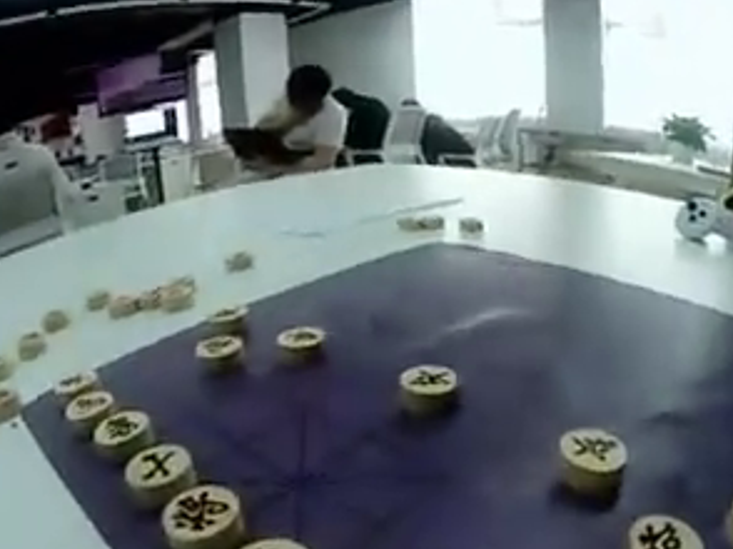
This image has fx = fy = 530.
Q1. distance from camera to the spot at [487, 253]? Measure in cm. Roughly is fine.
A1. About 48 cm

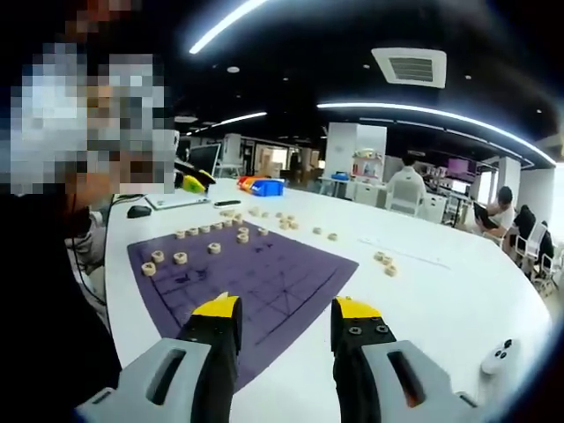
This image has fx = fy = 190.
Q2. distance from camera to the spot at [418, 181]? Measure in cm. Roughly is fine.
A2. About 213 cm

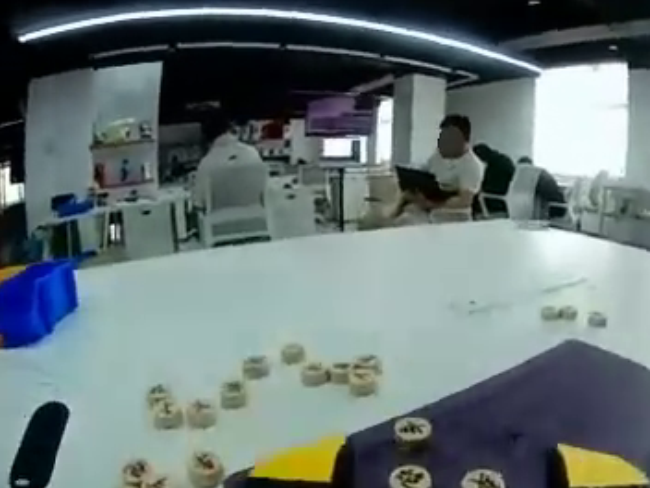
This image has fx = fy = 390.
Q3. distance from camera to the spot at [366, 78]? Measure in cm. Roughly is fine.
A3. About 639 cm

